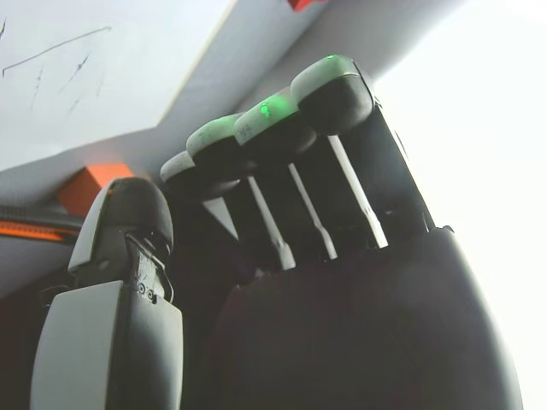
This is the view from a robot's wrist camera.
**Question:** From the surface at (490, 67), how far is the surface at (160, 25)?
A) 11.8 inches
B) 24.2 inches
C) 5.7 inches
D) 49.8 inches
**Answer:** A

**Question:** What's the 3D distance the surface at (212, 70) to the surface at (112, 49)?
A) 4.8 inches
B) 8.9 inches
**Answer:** A

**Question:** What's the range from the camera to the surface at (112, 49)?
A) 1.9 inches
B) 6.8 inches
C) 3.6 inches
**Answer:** B

